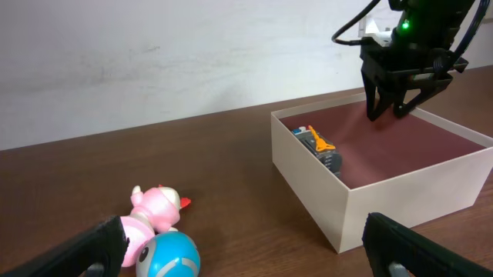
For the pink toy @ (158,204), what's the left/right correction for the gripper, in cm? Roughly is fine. Left by 11 centimeters.
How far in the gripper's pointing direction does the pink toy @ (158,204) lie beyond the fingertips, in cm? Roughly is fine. 17 centimeters.
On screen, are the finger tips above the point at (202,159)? No.
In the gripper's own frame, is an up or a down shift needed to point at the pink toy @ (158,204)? Down.
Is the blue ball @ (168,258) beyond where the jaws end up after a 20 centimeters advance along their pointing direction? No.
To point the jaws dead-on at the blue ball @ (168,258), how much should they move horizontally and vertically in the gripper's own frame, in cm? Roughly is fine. Left by 7 centimeters, down by 12 centimeters.
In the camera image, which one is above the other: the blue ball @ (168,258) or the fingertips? The fingertips.
